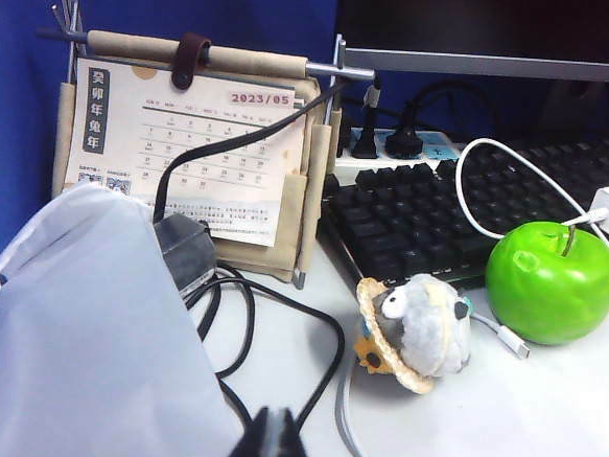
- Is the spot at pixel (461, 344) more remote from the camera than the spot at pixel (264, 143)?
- No
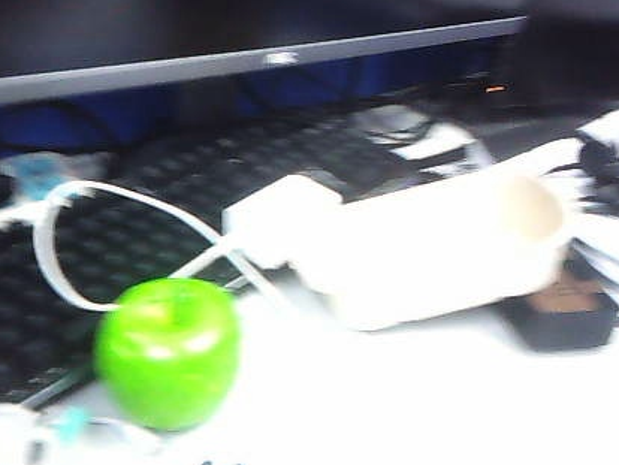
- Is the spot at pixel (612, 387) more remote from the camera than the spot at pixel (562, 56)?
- No
